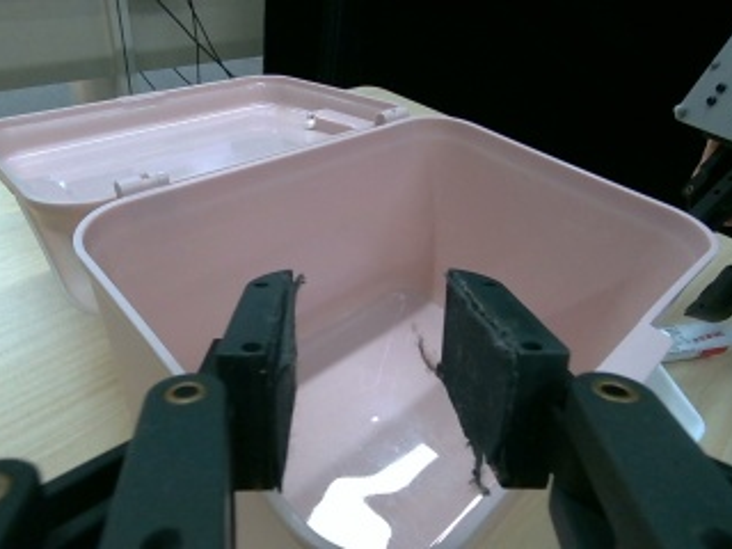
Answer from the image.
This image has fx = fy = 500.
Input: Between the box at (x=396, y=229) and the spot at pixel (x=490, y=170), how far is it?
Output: roughly 6.9 cm
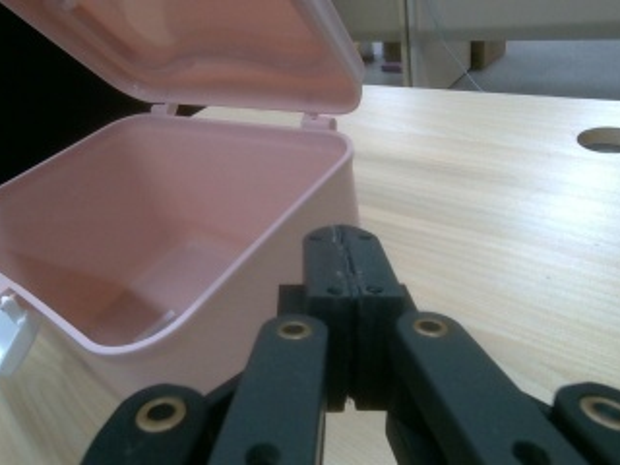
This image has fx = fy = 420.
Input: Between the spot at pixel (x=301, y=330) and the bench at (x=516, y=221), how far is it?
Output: roughly 30.5 cm
